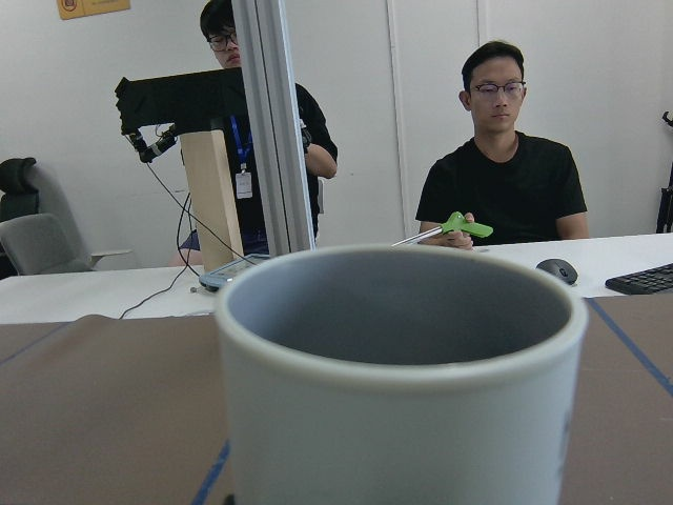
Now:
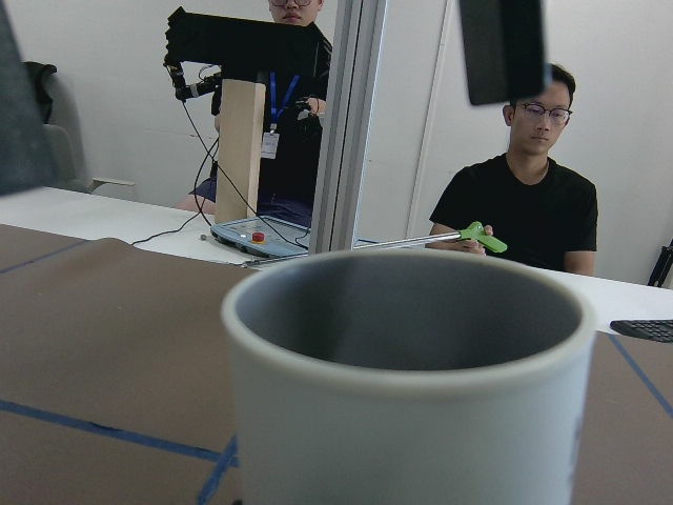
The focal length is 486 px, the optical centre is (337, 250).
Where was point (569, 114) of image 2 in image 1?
[523, 84]
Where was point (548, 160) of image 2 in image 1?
[516, 134]
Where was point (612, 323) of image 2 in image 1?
[607, 282]
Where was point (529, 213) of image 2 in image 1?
[510, 189]
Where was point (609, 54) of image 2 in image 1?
[558, 14]
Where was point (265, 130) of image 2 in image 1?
[235, 172]
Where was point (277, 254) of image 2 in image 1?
hidden
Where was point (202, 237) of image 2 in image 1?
[192, 290]
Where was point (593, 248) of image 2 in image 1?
[583, 209]
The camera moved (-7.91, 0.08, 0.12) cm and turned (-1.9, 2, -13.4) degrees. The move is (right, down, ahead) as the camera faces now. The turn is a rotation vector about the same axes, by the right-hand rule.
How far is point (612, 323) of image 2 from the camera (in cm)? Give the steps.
In image 1: (607, 282)
Lens distortion: small
Without the rotation = (607, 282) rotated by (1.9, -2, 13.4) degrees = (572, 324)
Shift in x = 572 - 612 = -40 px
Pixels from centre = 572 - 337 = 235 px
Depth = (focal length × move right - pixels from centre × move ahead) / shift = (486 × (-7.91) - 235 × 0.12) / (-40) = (-3844.26 - 28.2) / (-40) = -3872.46 / (-40) = 96.8 cm
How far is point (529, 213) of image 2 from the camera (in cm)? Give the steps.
In image 1: (510, 189)
Lens distortion: small
Without the rotation = (510, 189) rotated by (1.9, -2, 13.4) degrees = (503, 213)
Shift in x = 503 - 529 = -26 px
Pixels from centre = 503 - 337 = 166 px
Depth = (focal length × move right - pixels from centre × move ahead) / shift = (486 × (-7.91) - 166 × 0.12) / (-26) = (-3844.26 - 19.92) / (-26) = -3864.18 / (-26) = 148.6 cm
